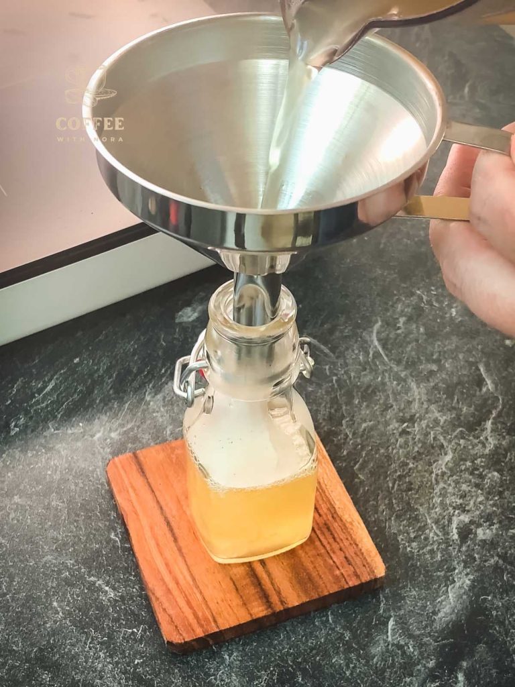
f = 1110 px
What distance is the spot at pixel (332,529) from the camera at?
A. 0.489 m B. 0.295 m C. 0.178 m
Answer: A. 0.489 m
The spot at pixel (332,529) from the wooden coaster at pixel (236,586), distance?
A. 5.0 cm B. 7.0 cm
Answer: A. 5.0 cm
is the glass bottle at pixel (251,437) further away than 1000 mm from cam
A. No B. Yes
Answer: A. No
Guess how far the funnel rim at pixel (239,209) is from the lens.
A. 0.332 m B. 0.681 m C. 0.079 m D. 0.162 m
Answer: A. 0.332 m
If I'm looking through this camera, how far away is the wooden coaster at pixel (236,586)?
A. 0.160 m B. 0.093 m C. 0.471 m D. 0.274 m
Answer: C. 0.471 m
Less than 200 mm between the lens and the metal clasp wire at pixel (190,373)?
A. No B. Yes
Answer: A. No
